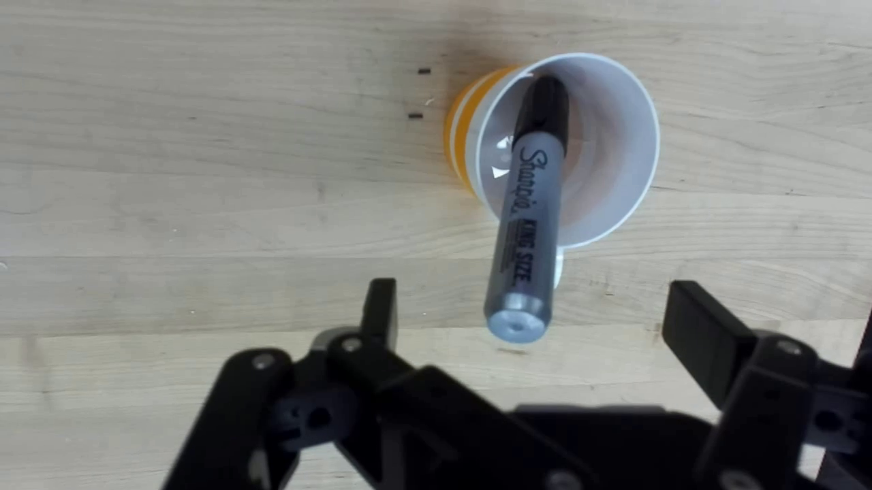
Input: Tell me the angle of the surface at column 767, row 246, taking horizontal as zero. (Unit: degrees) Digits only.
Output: 0
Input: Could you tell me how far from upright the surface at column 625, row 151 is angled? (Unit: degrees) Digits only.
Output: 8
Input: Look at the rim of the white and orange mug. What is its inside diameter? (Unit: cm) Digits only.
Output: 7
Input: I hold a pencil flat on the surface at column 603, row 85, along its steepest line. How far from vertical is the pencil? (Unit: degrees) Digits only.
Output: 7
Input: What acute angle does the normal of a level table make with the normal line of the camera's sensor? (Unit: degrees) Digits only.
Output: 19
